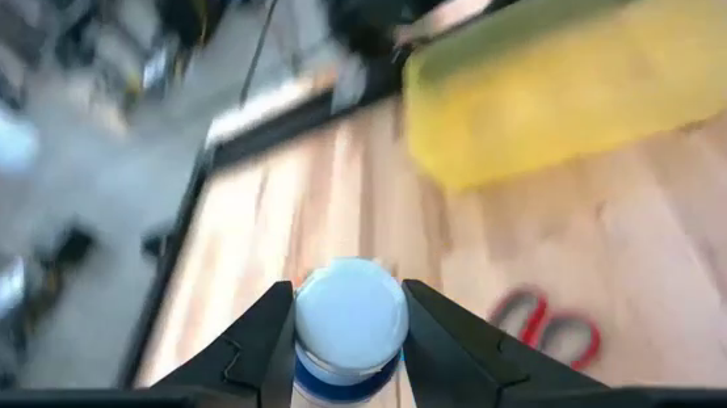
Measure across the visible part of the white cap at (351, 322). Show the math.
Real size ≈ 2.5 cm
Endpoints: (351, 259), (351, 373)
Apparent size = 373 - 259 = 114 px
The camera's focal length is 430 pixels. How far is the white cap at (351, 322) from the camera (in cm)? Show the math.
Distance = focal length × real size / apparent size = 430 × 2.5 / 114 = 9.4 cm
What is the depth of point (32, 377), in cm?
256.6
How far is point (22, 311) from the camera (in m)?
3.00
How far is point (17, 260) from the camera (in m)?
3.44
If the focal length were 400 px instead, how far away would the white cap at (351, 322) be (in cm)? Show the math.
Distance = focal length × real size / apparent size = 400 × 2.5 / 114 = 8.8 cm
